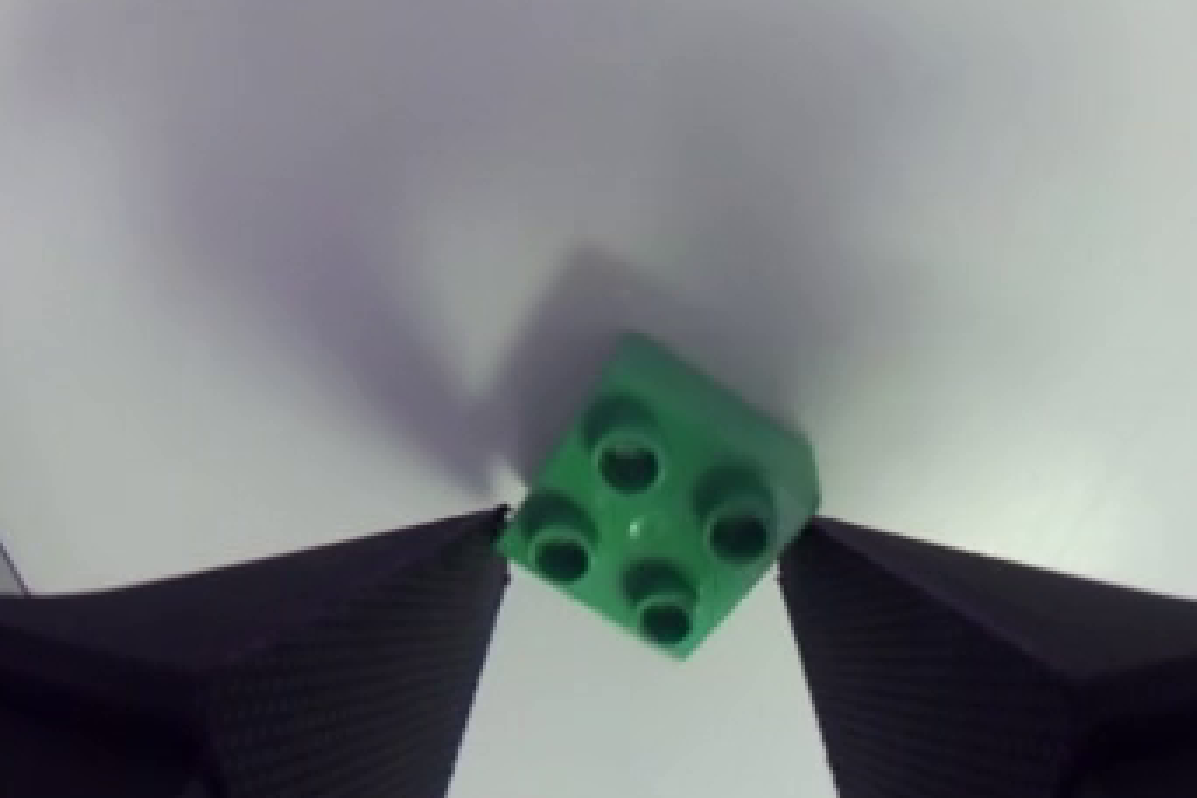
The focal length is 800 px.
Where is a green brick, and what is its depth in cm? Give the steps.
Pixel: (673, 488)
Endpoints: (563, 439), (768, 567)
Size in pixels = √((768 - 563)² + (567 - 439)²) = 242 px
Physical size ≈ 3.5 cm
Distance = focal length · physical size / size in pixels = 800 · 3.5 / 242 = 11.6 cm
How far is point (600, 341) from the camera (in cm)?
11.4
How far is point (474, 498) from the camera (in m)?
0.123
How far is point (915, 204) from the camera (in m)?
0.104
